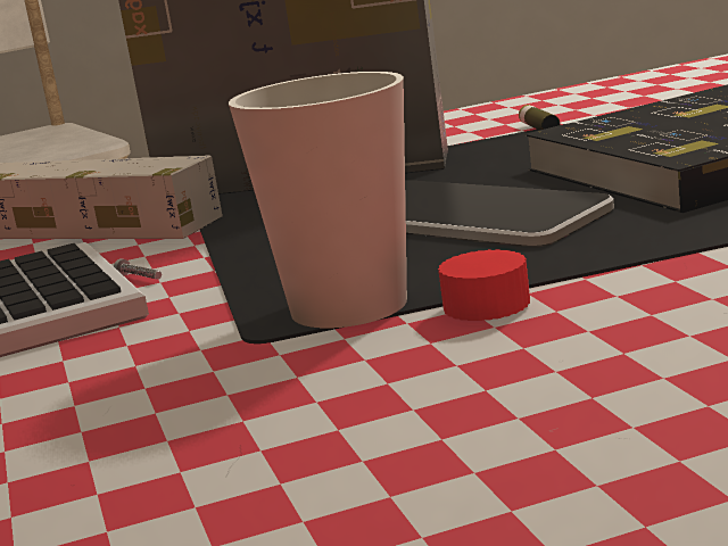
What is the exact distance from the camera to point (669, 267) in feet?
1.921

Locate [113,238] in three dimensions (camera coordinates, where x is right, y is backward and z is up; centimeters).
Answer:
(-15.8, -77.8, 2.2)

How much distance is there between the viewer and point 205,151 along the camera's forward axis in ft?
2.772

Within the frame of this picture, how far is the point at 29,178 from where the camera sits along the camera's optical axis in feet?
2.598

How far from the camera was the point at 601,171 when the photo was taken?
724 millimetres

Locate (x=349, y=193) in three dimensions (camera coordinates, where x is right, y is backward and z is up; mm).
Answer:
(-6, -540, 35)

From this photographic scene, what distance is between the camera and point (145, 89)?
0.835 metres

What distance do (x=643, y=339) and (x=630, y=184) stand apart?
0.212 m

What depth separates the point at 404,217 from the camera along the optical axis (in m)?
0.571

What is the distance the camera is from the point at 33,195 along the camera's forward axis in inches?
31.26

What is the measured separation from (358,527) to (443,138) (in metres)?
0.486

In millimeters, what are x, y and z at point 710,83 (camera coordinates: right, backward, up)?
(279, -991, 152)

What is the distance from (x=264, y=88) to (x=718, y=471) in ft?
0.960

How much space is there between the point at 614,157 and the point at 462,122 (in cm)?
28.8

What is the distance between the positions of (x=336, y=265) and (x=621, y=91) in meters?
0.531

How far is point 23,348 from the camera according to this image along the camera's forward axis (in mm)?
600

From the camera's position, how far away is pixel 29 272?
0.674 metres
